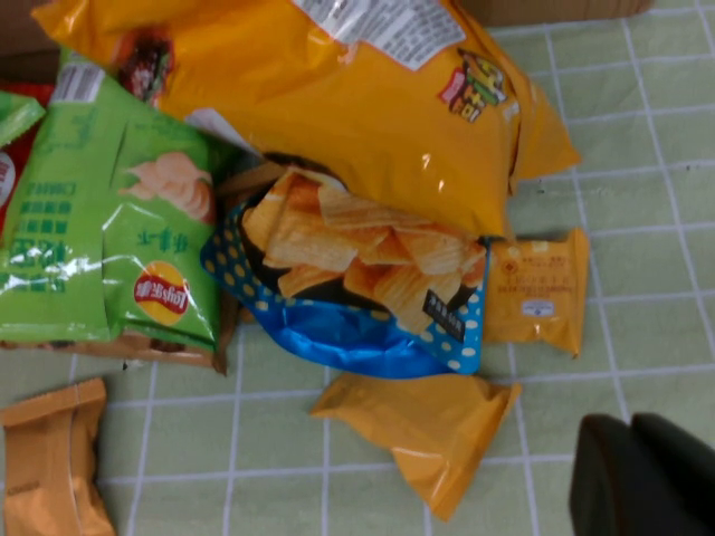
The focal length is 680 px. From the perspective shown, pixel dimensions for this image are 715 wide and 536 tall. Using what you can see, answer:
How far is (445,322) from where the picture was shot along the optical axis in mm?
301

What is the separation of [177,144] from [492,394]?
0.20 m

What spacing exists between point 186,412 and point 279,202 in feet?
0.40

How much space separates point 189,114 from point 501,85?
0.14 m

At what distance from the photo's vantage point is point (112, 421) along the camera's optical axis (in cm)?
35.5

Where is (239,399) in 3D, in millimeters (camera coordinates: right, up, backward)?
(-60, -60, -351)

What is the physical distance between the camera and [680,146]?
386 millimetres

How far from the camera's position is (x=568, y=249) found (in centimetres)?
33.7

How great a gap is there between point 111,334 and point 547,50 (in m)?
0.31

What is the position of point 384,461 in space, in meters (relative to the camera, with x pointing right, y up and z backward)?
(0.014, -0.086, -0.326)

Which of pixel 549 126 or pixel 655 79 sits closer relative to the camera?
pixel 549 126

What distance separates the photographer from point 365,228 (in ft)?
1.00

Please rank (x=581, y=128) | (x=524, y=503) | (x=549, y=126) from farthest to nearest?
(x=581, y=128) > (x=549, y=126) > (x=524, y=503)

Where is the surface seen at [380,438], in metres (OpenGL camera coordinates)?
(0.012, -0.071, -0.311)

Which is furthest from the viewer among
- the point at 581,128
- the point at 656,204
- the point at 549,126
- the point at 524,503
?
the point at 581,128

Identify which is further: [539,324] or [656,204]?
[656,204]

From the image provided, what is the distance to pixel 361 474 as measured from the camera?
32.5 cm

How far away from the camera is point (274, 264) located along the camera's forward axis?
0.31m

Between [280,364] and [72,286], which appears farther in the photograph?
[280,364]

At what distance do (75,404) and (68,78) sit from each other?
173mm

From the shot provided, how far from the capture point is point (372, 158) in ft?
0.84

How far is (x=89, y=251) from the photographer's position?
329 millimetres

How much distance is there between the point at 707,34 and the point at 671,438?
1.317ft
